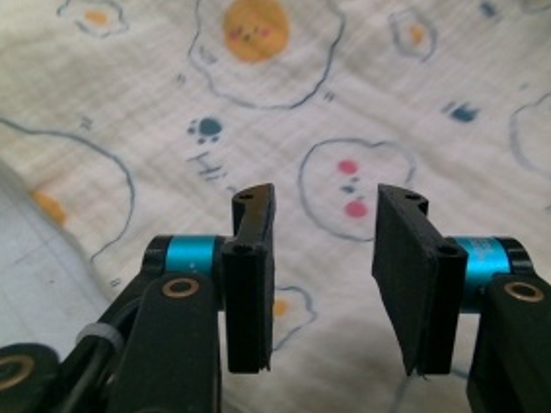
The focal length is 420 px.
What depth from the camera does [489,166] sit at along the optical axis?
0.179 m

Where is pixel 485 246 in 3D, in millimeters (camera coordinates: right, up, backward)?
(38, -7, -76)

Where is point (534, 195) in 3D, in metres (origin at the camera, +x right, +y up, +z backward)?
(0.107, 0.004, -0.172)

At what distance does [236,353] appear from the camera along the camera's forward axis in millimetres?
79

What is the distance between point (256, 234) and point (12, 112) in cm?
16.0

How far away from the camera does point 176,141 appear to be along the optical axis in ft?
0.590

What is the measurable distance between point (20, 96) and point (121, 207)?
8.0 cm

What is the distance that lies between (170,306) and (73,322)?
9.0 centimetres

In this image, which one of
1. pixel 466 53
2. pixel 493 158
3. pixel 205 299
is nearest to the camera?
pixel 205 299

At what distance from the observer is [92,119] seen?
18.4 centimetres

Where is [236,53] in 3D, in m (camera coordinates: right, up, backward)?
(-0.019, 0.077, -0.211)

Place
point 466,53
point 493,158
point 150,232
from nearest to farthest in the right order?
point 150,232, point 493,158, point 466,53

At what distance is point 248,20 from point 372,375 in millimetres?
183

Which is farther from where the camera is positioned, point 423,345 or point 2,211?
point 2,211

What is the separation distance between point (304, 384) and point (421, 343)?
6.9 centimetres

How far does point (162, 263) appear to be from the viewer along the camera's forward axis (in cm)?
8.1

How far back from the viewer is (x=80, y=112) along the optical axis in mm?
187

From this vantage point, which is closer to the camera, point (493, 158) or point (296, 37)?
point (493, 158)

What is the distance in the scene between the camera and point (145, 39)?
214mm

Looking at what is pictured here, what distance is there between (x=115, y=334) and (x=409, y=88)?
0.180 meters

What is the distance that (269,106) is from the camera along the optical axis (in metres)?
0.192

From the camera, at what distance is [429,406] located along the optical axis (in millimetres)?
128

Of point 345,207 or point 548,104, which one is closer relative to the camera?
point 345,207
